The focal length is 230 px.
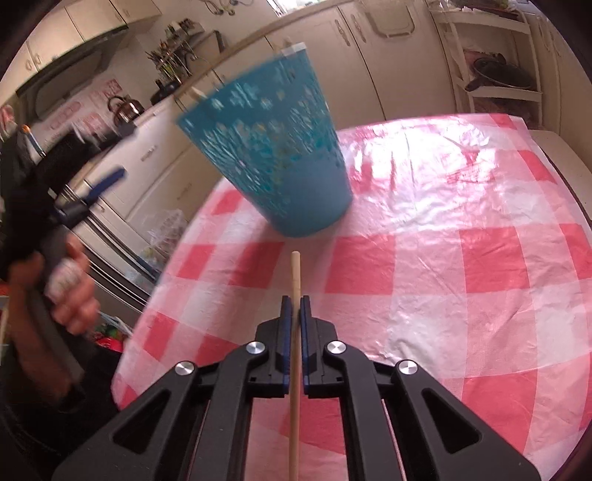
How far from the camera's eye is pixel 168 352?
206 millimetres

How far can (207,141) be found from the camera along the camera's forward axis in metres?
0.147

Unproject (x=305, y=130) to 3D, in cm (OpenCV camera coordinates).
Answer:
(0.7, -8.4, 14.9)

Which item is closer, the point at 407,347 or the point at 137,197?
the point at 407,347

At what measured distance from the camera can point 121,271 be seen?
902 millimetres

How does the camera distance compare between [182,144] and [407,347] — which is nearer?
[407,347]

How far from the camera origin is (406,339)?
0.409 ft

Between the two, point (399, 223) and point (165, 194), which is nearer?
point (399, 223)

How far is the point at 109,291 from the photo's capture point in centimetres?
49.4

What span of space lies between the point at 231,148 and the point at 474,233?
0.647ft

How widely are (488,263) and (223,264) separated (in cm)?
26.3

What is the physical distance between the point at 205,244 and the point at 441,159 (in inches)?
12.59

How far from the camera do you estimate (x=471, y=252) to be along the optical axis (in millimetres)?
133

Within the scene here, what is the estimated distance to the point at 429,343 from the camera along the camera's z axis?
0.377 ft

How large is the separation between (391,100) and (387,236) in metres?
0.986

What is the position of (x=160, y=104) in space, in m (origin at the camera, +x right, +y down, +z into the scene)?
(-0.832, -0.878, 0.998)

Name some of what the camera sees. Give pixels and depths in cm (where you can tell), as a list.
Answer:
- single wooden chopstick [295,281]
- checked table [462,259]: 13.5 cm
- teal holder [273,147]: 14.8 cm

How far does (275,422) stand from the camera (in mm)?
122
